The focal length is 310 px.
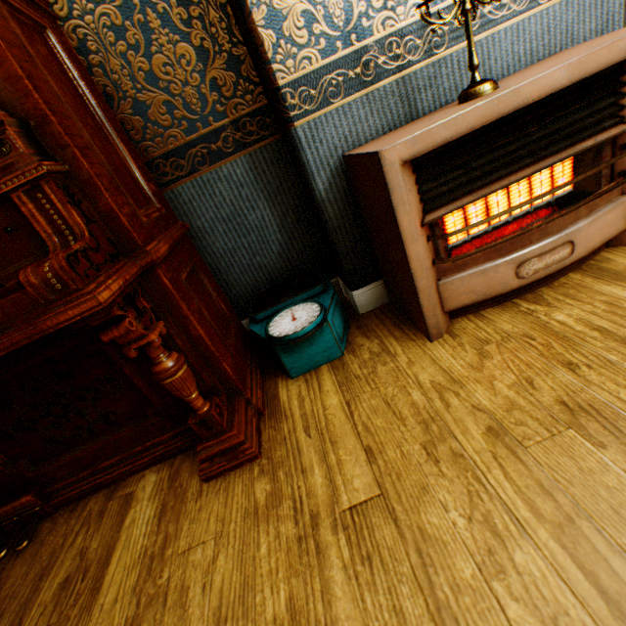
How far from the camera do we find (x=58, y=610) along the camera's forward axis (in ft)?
3.73

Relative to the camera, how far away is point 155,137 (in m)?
1.71

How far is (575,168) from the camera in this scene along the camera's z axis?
1.47 metres

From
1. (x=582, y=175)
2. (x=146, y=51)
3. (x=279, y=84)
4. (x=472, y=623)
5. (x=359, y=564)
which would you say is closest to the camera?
(x=472, y=623)

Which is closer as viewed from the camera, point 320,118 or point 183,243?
point 320,118

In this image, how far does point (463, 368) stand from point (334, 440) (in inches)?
24.5

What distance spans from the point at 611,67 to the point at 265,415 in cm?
206

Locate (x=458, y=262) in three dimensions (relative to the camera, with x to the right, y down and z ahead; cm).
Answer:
(66, -23, 143)

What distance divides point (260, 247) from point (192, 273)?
541 mm

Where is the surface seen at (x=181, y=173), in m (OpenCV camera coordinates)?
(-0.76, -0.80, 1.80)

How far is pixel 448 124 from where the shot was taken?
3.70 feet

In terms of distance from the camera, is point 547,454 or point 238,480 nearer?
point 547,454

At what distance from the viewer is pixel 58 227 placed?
3.32ft

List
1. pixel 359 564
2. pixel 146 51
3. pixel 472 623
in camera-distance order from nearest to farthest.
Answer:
pixel 472 623
pixel 359 564
pixel 146 51

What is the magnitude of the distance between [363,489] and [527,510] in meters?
0.47

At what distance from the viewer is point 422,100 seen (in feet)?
5.12

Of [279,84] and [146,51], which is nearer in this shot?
[279,84]

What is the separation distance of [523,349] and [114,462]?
197cm

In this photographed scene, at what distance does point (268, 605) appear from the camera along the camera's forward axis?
90 cm

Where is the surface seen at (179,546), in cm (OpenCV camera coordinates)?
(-49, 86, 116)

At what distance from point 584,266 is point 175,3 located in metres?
2.36

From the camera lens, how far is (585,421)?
97 cm

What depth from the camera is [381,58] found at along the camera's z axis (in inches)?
57.4
